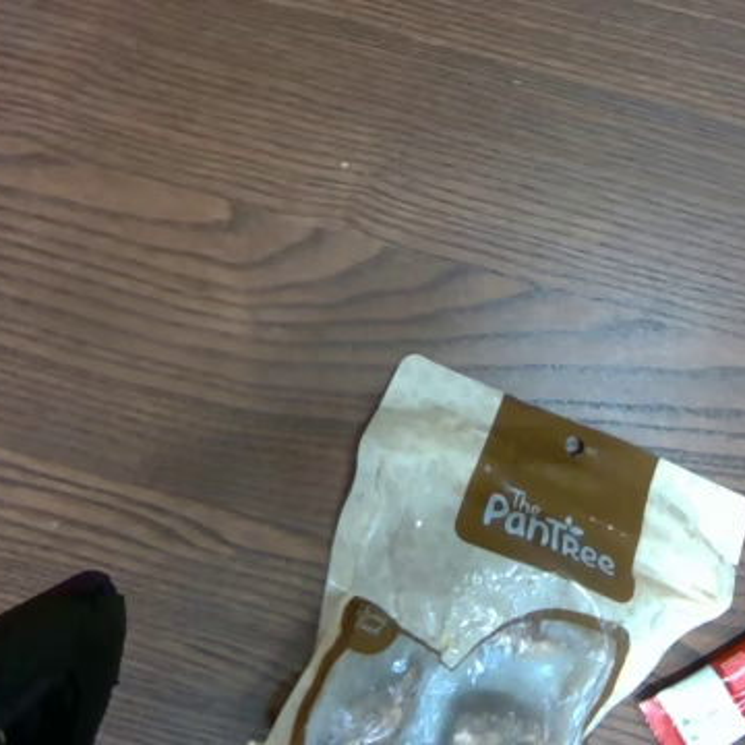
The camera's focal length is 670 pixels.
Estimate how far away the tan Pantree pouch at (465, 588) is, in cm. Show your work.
Physical size ≈ 13.5 cm
Opposite edges: (334, 547), (664, 651)
Size in the image = sqrt((664 - 334)^2 + (651 - 547)^2) = 346 px
Depth = focal length * physical size / size in the image = 670 * 13.5 / 346 = 26.1 cm
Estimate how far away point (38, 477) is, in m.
0.273
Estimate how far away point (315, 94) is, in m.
0.289
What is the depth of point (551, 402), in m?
0.281
